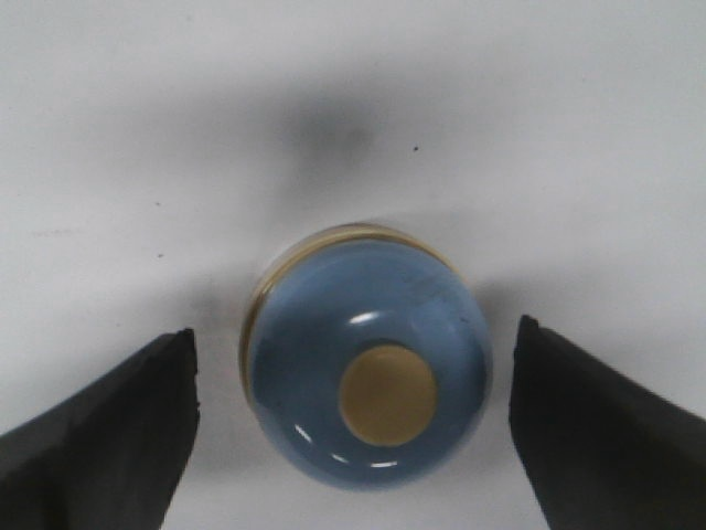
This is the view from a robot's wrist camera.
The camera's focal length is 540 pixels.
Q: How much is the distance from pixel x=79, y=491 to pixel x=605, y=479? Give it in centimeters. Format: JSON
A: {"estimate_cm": 7.4}
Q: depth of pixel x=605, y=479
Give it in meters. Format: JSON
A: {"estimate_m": 0.081}
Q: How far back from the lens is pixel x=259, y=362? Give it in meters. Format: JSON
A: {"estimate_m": 0.119}
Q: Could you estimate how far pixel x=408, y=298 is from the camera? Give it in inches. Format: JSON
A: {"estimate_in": 4.6}
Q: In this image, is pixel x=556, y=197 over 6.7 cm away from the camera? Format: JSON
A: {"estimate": true}
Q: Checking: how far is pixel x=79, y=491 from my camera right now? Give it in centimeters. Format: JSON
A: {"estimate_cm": 7.1}
